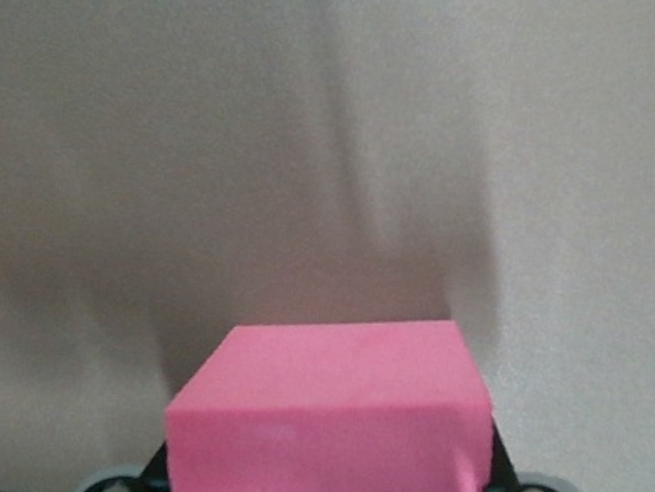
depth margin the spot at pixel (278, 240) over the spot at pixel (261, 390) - 4.6 centimetres
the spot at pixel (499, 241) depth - 17.1 centimetres
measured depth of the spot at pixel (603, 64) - 16.3 centimetres
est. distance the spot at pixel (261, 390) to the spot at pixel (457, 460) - 3.8 centimetres
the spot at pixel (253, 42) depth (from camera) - 16.3 centimetres
